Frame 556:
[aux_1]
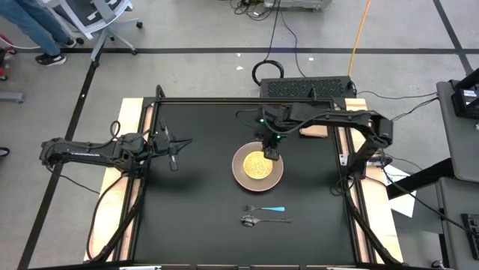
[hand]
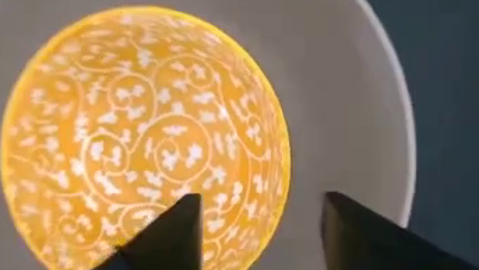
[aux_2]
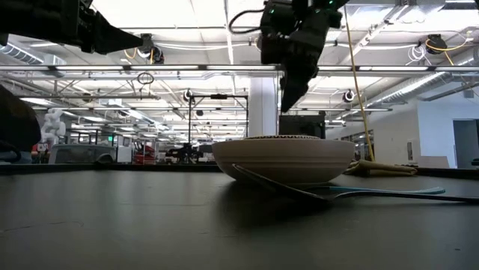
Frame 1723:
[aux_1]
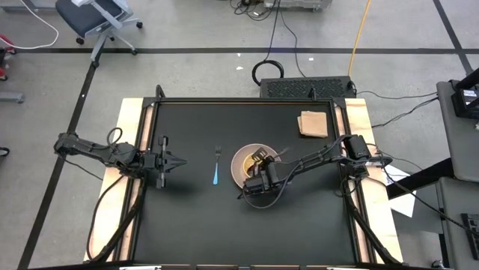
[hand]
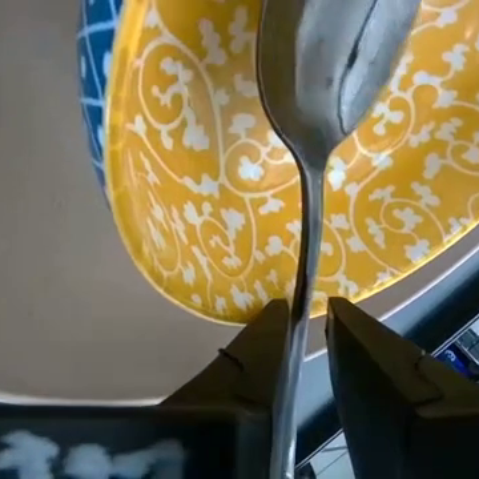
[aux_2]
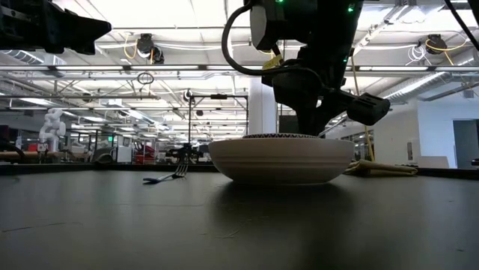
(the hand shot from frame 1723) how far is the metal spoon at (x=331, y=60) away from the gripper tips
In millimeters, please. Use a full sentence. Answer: The metal spoon at (x=331, y=60) is located 60 millimetres from the end effector's fingertips.
